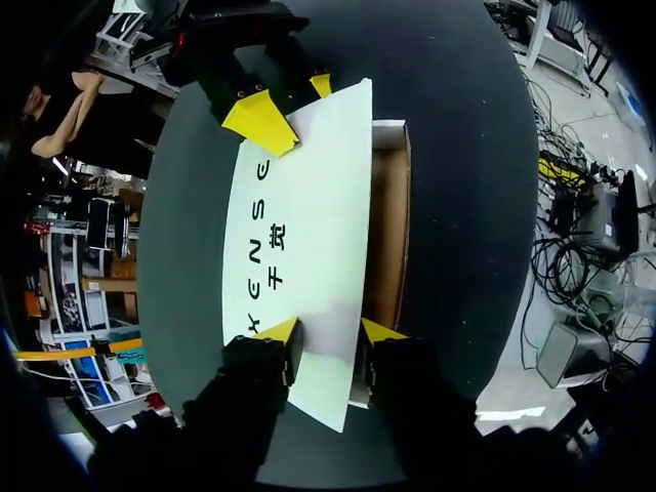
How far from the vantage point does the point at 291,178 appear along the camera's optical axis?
0.112 m

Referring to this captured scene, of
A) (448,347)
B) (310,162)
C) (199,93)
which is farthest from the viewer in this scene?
(199,93)

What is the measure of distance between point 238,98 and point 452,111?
0.161 meters

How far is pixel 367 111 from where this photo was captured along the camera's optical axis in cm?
9.3

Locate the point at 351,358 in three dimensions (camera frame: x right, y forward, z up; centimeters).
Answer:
(1.0, 9.0, -5.5)

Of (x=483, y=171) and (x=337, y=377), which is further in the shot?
(x=483, y=171)

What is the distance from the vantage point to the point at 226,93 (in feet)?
0.245

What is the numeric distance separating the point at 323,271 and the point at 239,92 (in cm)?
9.2

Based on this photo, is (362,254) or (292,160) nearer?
(362,254)

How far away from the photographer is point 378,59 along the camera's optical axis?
161 millimetres

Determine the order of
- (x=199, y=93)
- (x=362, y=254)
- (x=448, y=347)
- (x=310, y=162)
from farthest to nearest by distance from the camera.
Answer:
(x=199, y=93)
(x=448, y=347)
(x=310, y=162)
(x=362, y=254)

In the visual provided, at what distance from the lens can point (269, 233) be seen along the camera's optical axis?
122 millimetres

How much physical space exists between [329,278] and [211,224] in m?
0.206

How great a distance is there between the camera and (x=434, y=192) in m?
0.143

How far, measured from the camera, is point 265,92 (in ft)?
0.275

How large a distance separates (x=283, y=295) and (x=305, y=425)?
190 millimetres

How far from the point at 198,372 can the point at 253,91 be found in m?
0.384

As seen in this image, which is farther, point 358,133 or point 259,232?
point 259,232

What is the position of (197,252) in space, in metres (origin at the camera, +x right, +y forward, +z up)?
(-0.176, 0.250, -0.016)

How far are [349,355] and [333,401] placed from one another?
1.45 inches

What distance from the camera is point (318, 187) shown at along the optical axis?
0.101 metres

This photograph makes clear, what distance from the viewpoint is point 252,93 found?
0.261 feet

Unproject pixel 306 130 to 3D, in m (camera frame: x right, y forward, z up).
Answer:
(-0.013, 0.116, 0.065)
